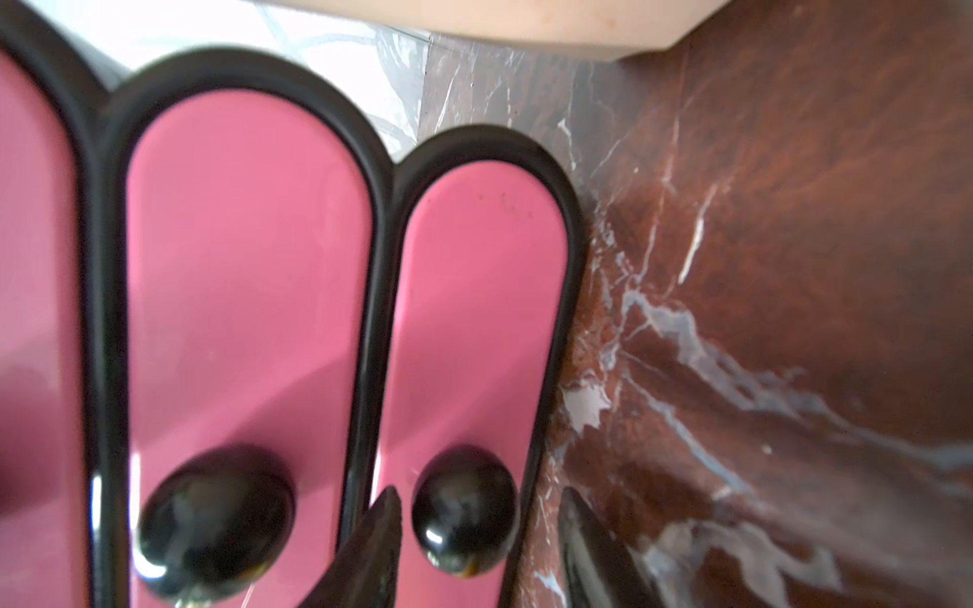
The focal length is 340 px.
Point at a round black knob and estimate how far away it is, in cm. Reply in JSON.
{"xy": [464, 501], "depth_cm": 8.9}
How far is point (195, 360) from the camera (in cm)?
8.0
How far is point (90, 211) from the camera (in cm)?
7.0
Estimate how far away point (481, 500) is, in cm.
8.9
